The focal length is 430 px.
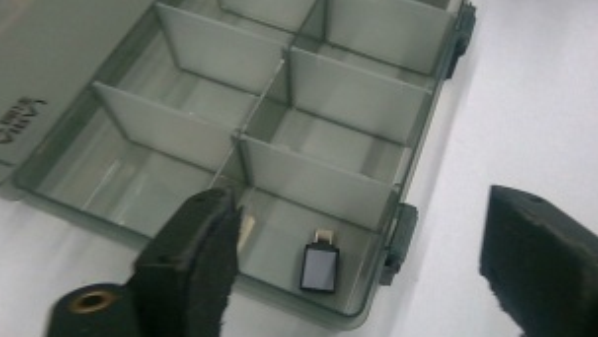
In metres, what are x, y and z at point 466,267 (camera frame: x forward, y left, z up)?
(0.183, -0.074, -0.044)

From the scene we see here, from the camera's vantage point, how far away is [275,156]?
0.166 meters

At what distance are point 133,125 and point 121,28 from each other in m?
0.079

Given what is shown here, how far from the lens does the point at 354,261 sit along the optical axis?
0.597ft

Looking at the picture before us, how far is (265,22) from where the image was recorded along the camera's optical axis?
0.248 m

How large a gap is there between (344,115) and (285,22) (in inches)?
2.79

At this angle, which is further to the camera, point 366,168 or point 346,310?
point 366,168

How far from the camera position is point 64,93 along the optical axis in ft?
0.721

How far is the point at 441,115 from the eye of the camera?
0.222 metres

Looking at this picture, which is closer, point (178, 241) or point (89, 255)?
point (178, 241)

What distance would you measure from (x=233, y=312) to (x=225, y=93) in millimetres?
110

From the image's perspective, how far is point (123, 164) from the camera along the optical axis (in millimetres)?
203

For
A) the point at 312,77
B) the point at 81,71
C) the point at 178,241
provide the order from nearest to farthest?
1. the point at 178,241
2. the point at 312,77
3. the point at 81,71

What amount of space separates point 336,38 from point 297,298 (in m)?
0.153

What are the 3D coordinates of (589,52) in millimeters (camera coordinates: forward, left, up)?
(245, -171, 69)

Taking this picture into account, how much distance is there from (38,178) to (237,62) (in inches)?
3.81

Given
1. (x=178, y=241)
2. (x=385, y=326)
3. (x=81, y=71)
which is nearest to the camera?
(x=178, y=241)

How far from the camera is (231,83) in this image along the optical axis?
0.223 metres

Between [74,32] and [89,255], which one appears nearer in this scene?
[89,255]

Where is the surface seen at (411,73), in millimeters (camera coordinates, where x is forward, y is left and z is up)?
(233, -62, 52)

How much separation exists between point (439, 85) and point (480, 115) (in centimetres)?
5.7

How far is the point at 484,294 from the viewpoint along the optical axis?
0.581 feet

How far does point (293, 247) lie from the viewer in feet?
0.607
